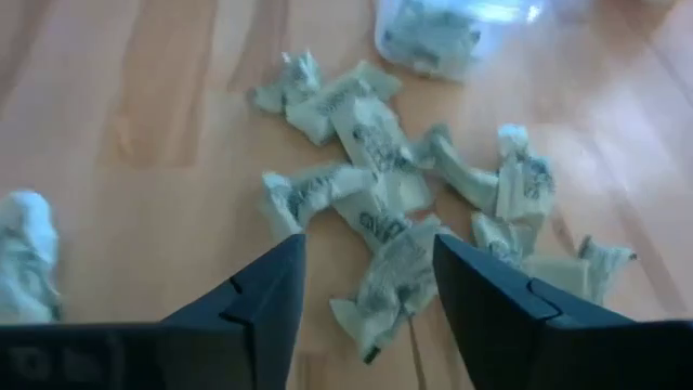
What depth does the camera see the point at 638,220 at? 17.8 centimeters.
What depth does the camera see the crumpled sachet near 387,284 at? 13.2 centimeters.
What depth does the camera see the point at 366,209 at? 14.8 centimeters.
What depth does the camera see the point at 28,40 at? 18.0 centimeters.
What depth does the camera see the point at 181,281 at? 13.4 centimeters.
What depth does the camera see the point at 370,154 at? 16.1 centimeters.
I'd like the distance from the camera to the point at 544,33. 24.8 centimeters.
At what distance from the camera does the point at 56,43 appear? 18.1 centimeters.
